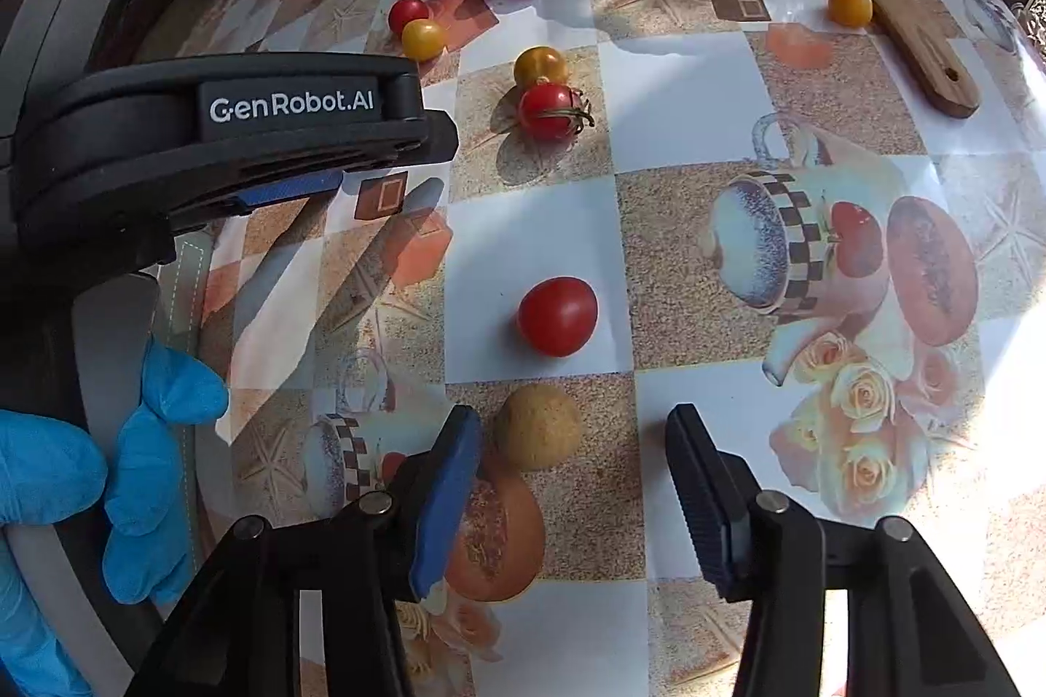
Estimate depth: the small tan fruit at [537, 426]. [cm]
11.5 centimeters
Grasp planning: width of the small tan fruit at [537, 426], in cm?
2.5 centimeters
